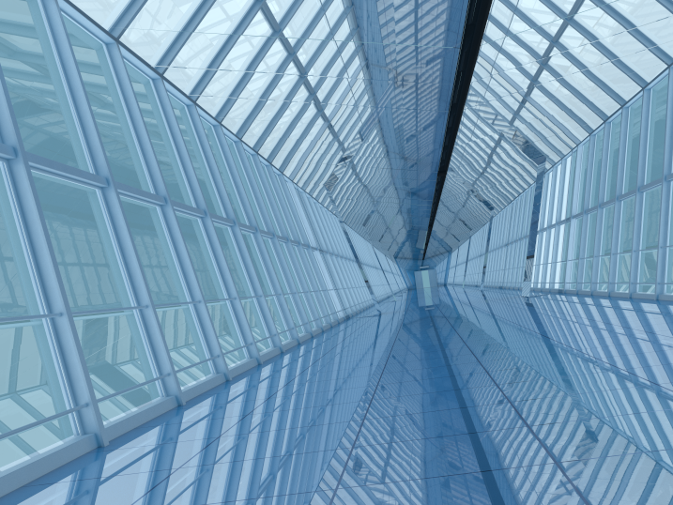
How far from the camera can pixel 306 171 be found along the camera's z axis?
23.6m

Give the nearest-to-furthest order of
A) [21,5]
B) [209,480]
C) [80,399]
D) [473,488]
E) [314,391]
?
[473,488], [209,480], [80,399], [314,391], [21,5]

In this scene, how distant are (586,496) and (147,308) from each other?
5.82 m

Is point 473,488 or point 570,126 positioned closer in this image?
point 473,488

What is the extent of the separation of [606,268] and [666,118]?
1831cm

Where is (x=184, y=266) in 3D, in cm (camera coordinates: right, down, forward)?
(-190, 13, 1048)

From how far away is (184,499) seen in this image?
4.29m

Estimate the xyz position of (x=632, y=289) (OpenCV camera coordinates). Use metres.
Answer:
(6.35, 0.76, 17.69)

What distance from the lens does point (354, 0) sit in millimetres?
8132

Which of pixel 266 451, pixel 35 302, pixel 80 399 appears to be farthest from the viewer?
pixel 35 302

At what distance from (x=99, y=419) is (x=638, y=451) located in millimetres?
3954

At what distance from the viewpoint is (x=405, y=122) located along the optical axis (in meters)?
14.8

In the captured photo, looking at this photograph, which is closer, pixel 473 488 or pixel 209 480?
pixel 473 488

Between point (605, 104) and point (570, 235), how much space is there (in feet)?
25.8

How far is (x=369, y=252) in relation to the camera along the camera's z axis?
45.9 metres

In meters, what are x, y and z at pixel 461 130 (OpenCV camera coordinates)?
(2.44, -2.34, 15.50)

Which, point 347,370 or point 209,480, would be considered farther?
point 347,370

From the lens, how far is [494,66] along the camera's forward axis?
10923 millimetres

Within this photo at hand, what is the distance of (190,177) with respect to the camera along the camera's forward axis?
41.2ft

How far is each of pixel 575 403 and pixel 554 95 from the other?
1048 cm

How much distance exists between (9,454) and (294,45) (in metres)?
27.9

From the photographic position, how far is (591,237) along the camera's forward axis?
3598 centimetres

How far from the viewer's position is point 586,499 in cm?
334
